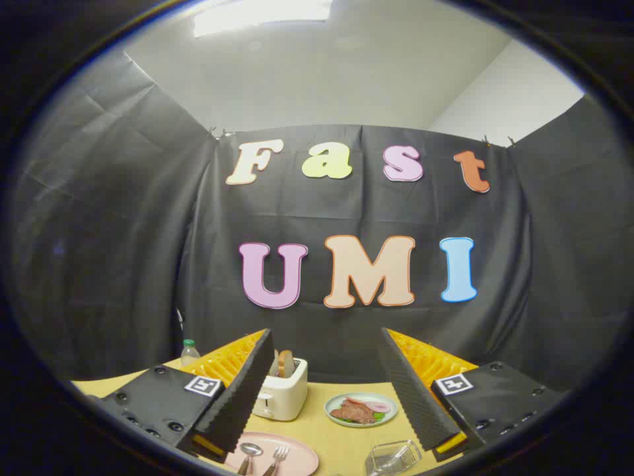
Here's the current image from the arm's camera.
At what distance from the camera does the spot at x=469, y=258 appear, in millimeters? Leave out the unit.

743

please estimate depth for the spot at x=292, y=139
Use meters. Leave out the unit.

1.079

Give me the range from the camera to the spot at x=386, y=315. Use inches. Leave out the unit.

29.7

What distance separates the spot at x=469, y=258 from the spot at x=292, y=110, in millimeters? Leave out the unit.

2359

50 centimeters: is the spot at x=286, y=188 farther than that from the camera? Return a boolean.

True

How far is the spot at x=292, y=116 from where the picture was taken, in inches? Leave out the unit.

82.8

